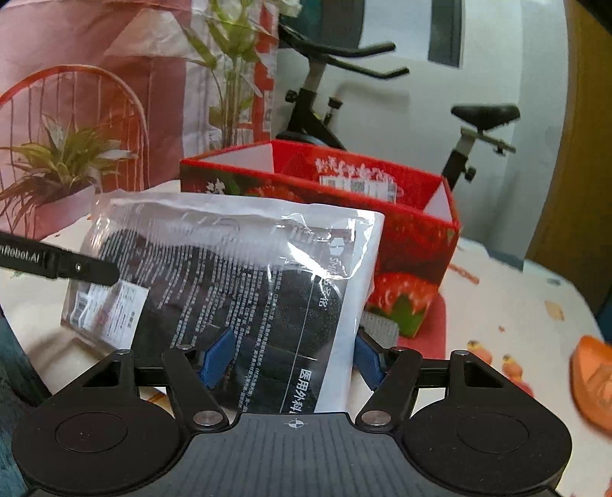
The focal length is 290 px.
Using depth, how far is the surface at x=139, y=303 from the surface at x=81, y=432? Give it in inches. Format: JSON
Answer:
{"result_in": 5.7}
Which is nearer in depth, the surface at x=81, y=432 or the surface at x=478, y=251? Format: JSON
Answer:
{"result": "surface at x=81, y=432"}
Is the surface at x=522, y=248 less than 49 inches from the camera? Format: JSON
Answer:
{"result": true}
Does the surface at x=376, y=429 appear closer to the camera than the surface at x=139, y=303 in this picture? Format: JSON
Answer:
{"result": true}
